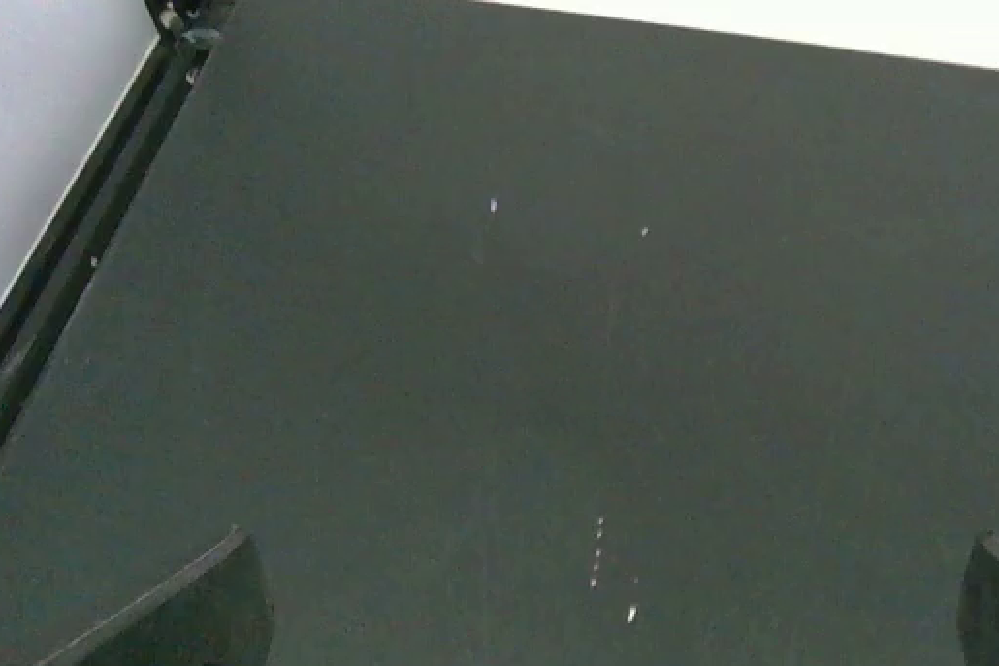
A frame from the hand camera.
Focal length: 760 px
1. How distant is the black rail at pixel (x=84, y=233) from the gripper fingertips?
About 0.43 m from the black rail at pixel (x=84, y=233).
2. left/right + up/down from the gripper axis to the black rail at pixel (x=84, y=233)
To center the black rail at pixel (x=84, y=233) on the tool axis, the gripper moves 0.29 m to the left and 0.06 m down.
